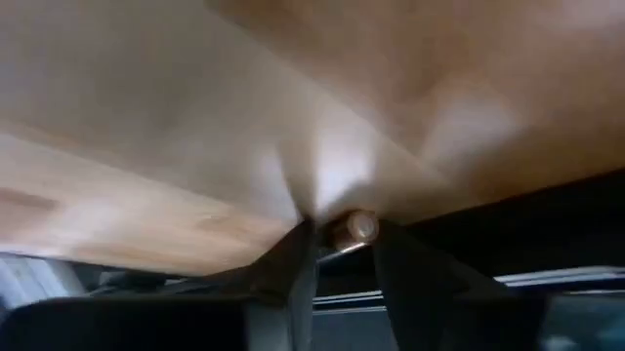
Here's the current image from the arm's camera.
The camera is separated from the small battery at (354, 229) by 8.9 cm.
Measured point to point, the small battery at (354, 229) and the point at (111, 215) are 7.3 cm apart.
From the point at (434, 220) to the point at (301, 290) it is 5.0 cm.
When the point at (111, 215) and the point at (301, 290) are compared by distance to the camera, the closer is the point at (301, 290).
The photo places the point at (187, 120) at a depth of 5.4 cm.
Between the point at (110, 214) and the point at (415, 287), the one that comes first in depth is the point at (415, 287).
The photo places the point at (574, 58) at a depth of 4.2 cm.
